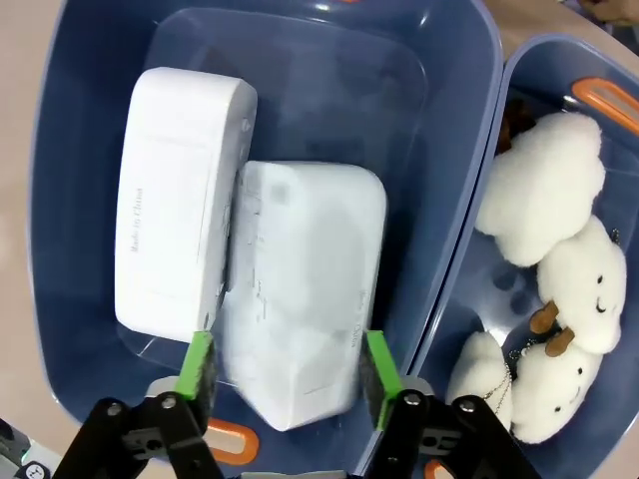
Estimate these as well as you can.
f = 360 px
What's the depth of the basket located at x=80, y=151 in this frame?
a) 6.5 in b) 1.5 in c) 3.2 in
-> a
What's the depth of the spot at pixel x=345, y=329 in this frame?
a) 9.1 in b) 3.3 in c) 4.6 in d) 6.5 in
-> d
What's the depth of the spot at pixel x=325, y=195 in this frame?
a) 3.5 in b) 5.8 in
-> b
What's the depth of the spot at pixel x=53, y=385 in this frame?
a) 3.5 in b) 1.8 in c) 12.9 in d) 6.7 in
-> d
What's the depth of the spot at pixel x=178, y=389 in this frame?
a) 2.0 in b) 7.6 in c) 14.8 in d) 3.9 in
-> d
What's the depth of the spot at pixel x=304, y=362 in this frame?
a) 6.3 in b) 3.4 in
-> a
